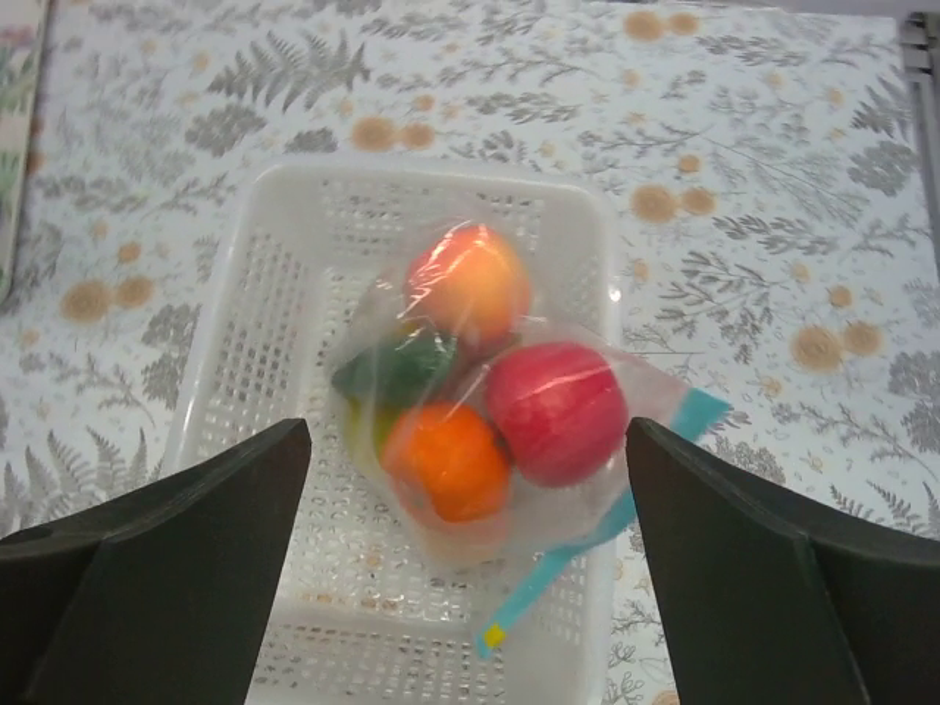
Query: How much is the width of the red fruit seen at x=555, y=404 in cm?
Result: 6.2
